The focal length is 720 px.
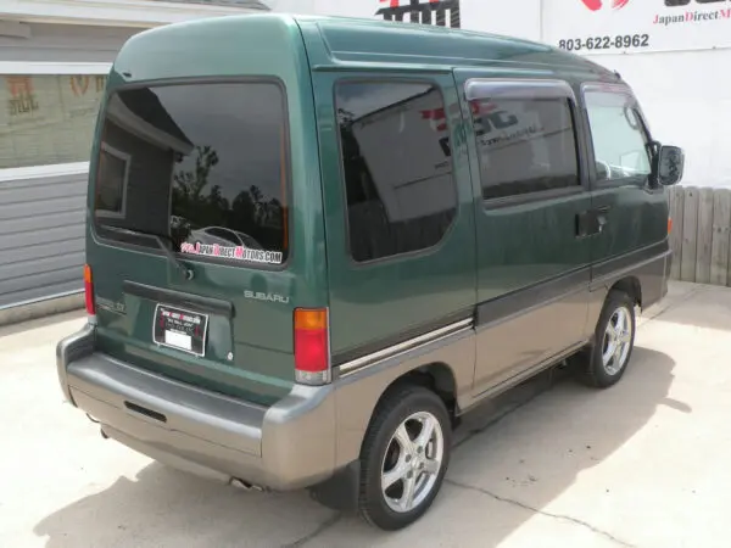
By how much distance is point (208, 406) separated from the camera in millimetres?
2920

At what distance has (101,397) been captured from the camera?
10.6ft

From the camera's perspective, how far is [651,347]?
5711 mm

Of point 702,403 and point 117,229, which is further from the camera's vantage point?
point 702,403

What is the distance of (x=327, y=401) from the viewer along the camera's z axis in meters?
2.73

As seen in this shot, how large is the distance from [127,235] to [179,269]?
17.2 inches

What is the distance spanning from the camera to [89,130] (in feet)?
24.8

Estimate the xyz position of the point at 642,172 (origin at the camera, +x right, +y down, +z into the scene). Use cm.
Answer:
(188, -69, 486)

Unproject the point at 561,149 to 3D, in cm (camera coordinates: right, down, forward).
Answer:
(111, -71, 408)

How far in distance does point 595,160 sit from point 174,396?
2830 mm

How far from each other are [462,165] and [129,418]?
188 cm

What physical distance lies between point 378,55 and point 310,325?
3.87ft

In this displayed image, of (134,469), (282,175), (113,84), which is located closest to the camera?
(282,175)

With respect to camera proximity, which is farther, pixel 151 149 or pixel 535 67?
pixel 535 67

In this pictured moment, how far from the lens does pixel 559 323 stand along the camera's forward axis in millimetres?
4145

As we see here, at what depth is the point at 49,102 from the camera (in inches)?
281

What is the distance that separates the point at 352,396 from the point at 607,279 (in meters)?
2.33

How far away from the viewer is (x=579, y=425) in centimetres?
434

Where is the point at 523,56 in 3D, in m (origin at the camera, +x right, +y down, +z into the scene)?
(0.86, -1.18, 3.90)

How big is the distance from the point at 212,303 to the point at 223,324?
98 mm

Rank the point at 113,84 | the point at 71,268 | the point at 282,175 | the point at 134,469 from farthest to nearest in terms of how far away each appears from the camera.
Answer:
1. the point at 71,268
2. the point at 134,469
3. the point at 113,84
4. the point at 282,175

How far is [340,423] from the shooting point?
281 cm

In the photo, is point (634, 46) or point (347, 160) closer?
point (347, 160)
